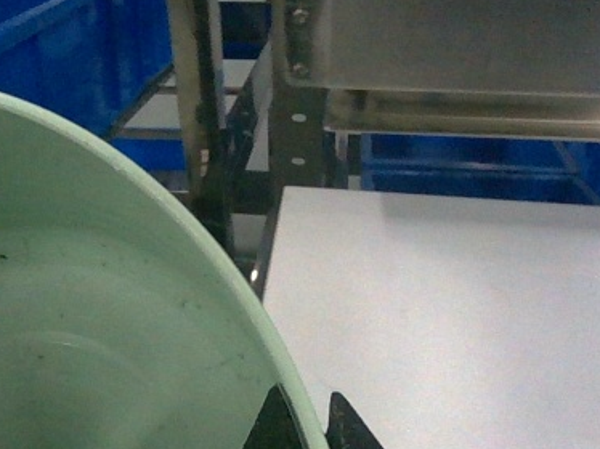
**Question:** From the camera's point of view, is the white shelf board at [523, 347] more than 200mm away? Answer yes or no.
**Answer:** yes

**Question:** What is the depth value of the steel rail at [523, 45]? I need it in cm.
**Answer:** about 43.5cm

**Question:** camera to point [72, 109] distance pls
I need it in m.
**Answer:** about 0.699m

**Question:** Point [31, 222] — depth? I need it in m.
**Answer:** about 0.103m

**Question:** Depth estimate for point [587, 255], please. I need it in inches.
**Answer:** about 19.6in

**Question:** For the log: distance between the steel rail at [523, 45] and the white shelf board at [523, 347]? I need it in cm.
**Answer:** about 19.6cm

